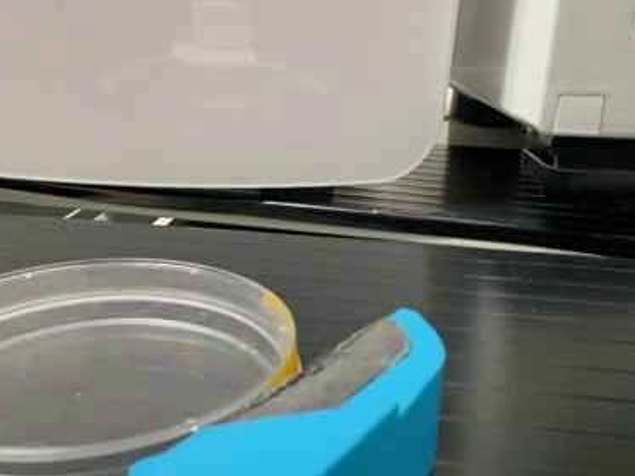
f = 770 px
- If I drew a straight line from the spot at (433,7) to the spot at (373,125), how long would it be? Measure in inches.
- Best guess: 2.2 inches.
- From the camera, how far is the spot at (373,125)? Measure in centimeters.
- Depth: 34.1 centimeters.
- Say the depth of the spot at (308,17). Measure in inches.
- 12.7 inches or so.
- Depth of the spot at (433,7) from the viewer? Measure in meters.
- The camera is 0.321 meters from the spot at (433,7).
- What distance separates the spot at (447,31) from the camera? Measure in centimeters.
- Close to 32.6 centimeters.
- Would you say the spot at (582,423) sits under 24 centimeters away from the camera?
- Yes.
